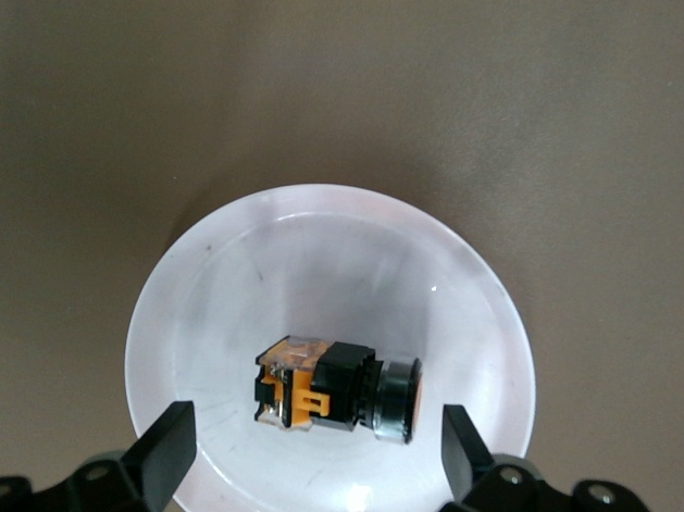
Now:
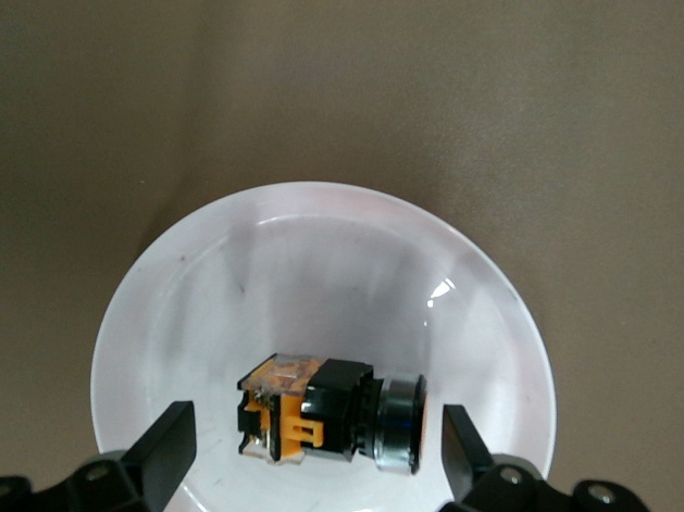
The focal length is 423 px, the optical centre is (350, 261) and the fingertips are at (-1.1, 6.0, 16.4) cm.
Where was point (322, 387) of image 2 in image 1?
[330, 365]
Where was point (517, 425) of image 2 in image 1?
[501, 408]
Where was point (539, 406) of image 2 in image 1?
[522, 391]
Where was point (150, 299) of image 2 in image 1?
[179, 284]
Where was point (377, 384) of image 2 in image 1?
[378, 364]
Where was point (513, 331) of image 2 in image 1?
[501, 323]
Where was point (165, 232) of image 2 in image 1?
[194, 225]
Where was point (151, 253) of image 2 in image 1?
[181, 244]
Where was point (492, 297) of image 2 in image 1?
[483, 293]
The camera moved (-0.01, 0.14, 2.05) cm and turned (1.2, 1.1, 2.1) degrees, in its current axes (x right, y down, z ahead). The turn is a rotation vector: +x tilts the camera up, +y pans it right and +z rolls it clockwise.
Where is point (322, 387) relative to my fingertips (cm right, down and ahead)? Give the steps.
Same point in image 1: (330, 365)
Lens distortion: small
Corrected for the turn = (330, 365) rotated by (-1.2, -1.1, -2.1) degrees = (326, 375)
Shift in y = 375 - 387 = -12 px
Pixels from centre = 375 - 261 = 114 px
Depth = (focal length * move down - pixels from centre * move ahead) / shift = (423 * 0.14 - 114 * 2.05) / (-12) = (59.22 - 233.7) / (-12) = -174.48 / (-12) = 14.5 cm
Right of the camera = (x - centre x) * depth / focal length = (322 - 350) * 14.5 / 423 = -1.0 cm
Down from the camera = (y - centre y) * depth / focal length = (387 - 261) * 14.5 / 423 = 4.3 cm
Offset = (right, down, depth) - fingertips = (-1.0, 4.3, 14.5) - (-1.1, 6.0, 16.4) = (0.1, -1.7, -1.9) cm
Would closing now pinch that exact spot? maybe
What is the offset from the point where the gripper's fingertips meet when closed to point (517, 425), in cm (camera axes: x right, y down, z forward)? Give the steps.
Same point in image 1: (501, 408)
Lens distortion: small
Corrected for the turn = (501, 408) rotated by (-1.2, -1.1, -2.1) degrees = (498, 411)
Shift in x = 498 - 517 = -19 px
Pixels from centre = 498 - 350 = 148 px
Depth = (focal length * move right - pixels from centre * move ahead) / shift = (423 * (-0.01) - 148 * 2.05) / (-19) = (-4.23 - 303.4) / (-19) = -307.63 / (-19) = 16.2 cm
Right of the camera = (x - centre x) * depth / focal length = (517 - 350) * 16.2 / 423 = 6.4 cm
Down from the camera = (y - centre y) * depth / focal length = (425 - 261) * 16.2 / 423 = 6.3 cm
Offset = (right, down, depth) - fingertips = (6.4, 6.3, 16.2) - (-1.1, 6.0, 16.4) = (7.5, 0.3, -0.2) cm
Would closing now pinch that exact spot? no
